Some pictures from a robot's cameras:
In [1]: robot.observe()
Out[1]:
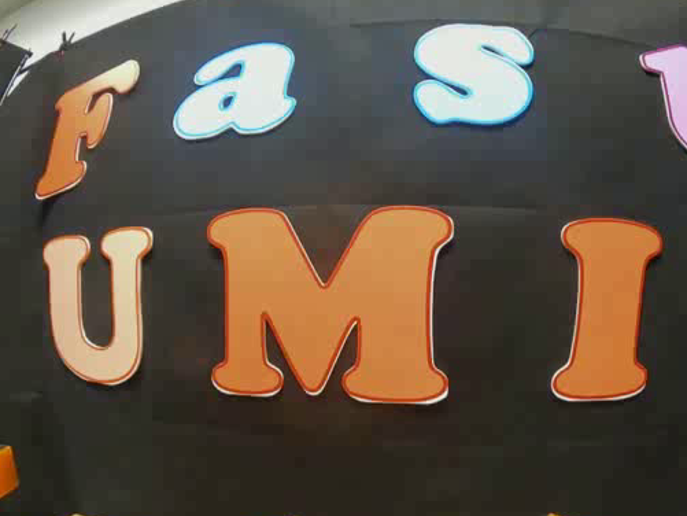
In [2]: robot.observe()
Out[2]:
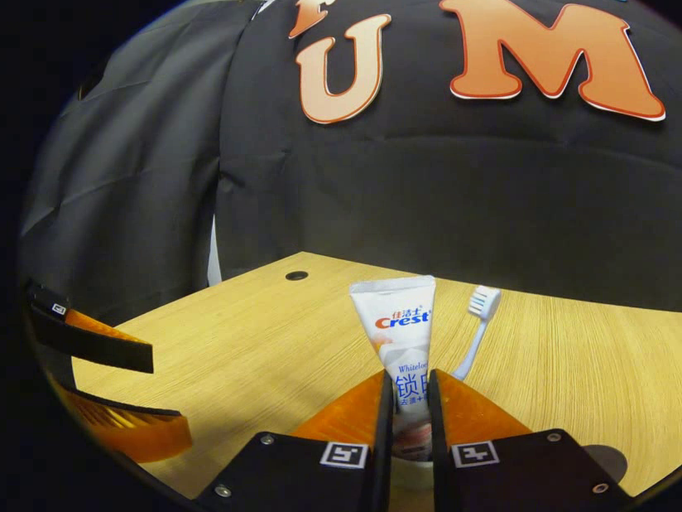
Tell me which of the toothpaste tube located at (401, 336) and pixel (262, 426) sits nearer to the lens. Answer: toothpaste tube located at (401, 336)
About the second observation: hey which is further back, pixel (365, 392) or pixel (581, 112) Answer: pixel (581, 112)
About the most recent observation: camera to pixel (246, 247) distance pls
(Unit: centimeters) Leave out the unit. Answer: 83.4
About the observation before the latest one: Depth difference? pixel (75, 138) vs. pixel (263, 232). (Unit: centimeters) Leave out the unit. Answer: 11.3
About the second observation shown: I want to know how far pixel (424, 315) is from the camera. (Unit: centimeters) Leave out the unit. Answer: 12.2
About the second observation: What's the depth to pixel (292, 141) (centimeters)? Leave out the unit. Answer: 64.8
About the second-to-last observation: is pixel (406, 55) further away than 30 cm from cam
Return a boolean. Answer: true
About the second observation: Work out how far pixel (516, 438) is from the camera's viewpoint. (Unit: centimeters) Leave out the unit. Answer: 5.4
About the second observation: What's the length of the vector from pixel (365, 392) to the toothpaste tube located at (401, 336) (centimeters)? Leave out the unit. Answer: 3.8
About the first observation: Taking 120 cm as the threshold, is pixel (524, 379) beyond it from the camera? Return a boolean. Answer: false
